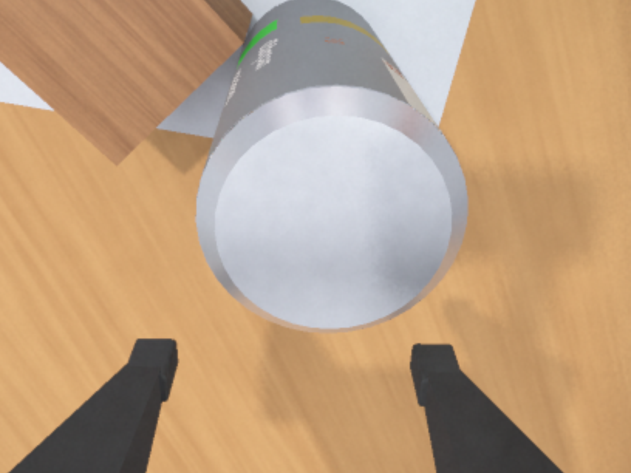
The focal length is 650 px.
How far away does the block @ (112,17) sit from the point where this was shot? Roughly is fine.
7 inches

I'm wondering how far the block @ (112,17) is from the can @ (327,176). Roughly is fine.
4 inches

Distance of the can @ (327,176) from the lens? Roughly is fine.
5 inches

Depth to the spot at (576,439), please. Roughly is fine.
13 inches

